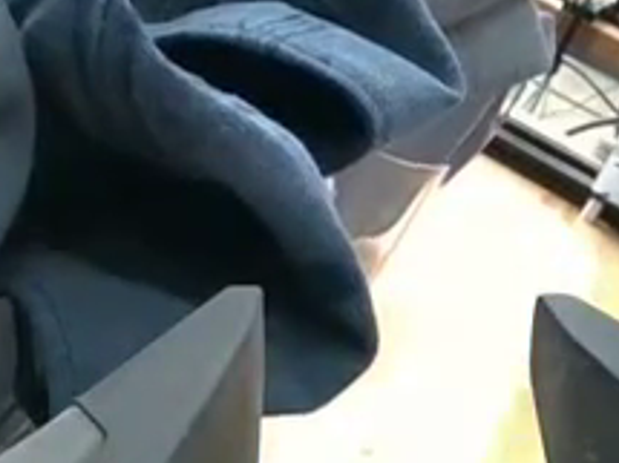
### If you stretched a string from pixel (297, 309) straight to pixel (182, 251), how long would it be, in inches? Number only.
0.9

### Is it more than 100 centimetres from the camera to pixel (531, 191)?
No

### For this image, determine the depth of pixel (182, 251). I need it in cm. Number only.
16.8

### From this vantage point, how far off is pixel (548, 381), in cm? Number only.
10.1

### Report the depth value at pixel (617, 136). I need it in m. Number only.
0.910

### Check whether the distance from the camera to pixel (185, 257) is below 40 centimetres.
Yes

